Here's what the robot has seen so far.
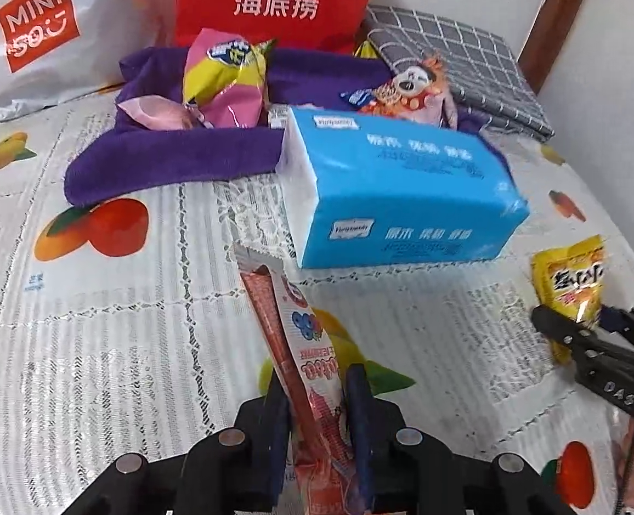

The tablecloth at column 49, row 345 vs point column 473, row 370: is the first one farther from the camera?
No.
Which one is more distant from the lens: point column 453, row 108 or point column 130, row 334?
point column 453, row 108
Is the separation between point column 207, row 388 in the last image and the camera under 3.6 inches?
No.
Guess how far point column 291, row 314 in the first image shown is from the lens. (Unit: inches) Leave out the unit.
4
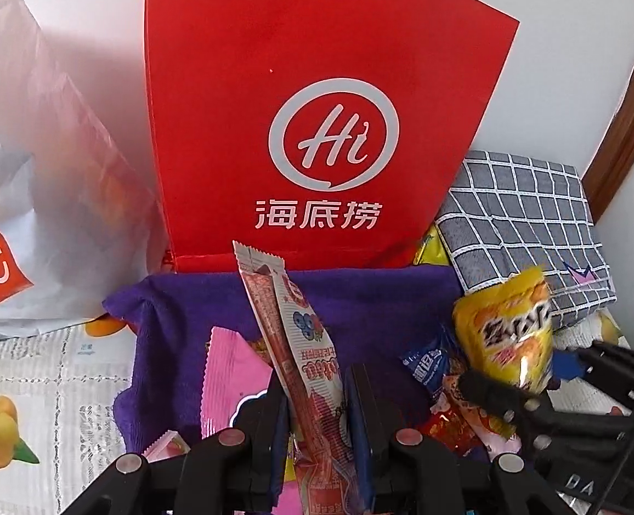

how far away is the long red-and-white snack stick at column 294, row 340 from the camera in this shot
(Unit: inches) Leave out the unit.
4
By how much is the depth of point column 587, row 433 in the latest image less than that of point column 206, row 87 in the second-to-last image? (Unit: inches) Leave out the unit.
5
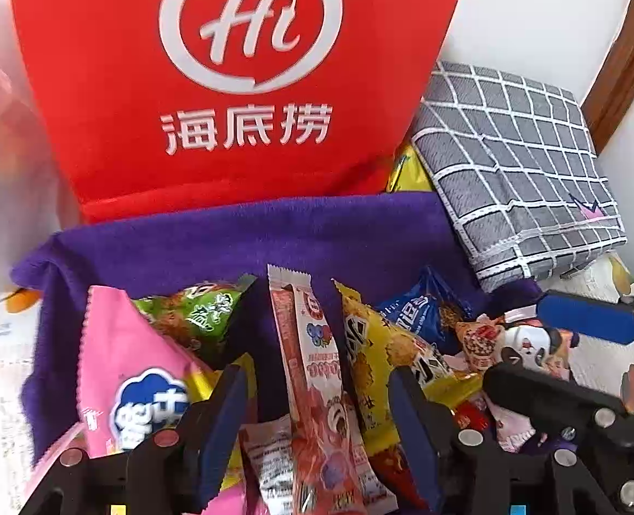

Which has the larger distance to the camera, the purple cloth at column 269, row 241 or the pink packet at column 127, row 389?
purple cloth
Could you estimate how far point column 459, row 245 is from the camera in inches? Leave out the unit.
9
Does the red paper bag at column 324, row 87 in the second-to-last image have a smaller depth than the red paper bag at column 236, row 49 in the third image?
No.
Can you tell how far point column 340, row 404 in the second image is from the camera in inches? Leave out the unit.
4
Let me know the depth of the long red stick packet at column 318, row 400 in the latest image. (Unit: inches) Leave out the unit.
5
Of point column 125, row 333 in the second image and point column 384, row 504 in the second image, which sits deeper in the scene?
point column 125, row 333 in the second image
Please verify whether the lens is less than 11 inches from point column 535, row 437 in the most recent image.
Yes.
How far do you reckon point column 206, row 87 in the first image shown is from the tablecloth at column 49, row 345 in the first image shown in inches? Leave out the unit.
8
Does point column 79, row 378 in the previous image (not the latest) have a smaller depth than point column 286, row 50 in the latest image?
No.
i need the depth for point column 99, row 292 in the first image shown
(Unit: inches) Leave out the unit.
6
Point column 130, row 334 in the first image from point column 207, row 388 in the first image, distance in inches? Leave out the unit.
2
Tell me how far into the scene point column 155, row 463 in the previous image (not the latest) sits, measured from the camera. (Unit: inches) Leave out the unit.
3
